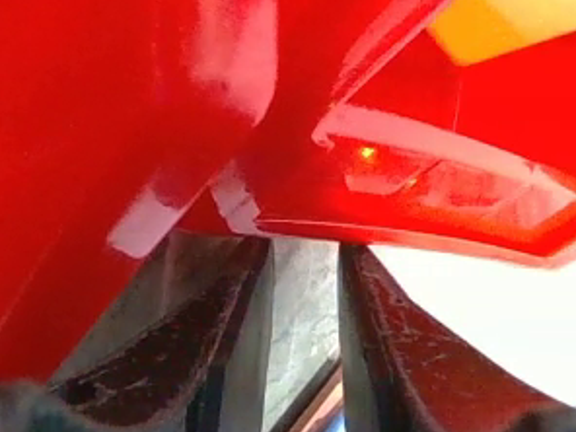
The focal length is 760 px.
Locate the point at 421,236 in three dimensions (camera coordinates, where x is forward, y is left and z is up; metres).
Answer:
(0.134, -0.023, -0.003)

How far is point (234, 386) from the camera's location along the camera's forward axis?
100 millimetres

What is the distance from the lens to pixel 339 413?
17.1 centimetres

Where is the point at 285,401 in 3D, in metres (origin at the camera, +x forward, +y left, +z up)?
(0.168, 0.000, -0.040)

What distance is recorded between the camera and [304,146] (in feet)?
0.33

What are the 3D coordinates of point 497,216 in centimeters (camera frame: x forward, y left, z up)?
(15.3, -4.2, 0.0)

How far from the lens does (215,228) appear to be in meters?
0.11

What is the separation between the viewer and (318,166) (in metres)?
0.10

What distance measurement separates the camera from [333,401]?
0.17 m

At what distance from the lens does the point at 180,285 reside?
124mm

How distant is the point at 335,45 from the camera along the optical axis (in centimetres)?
8.8

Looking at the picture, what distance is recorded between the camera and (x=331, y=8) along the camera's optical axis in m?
0.09
